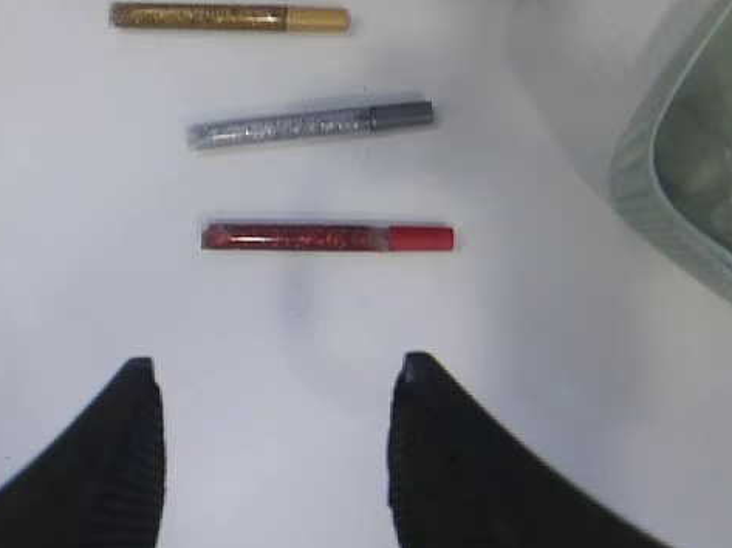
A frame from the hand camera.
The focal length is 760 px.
Question: from the fingertips, is the red pen at pixel (327, 239) under 20 cm away
(yes/no)
Answer: No.

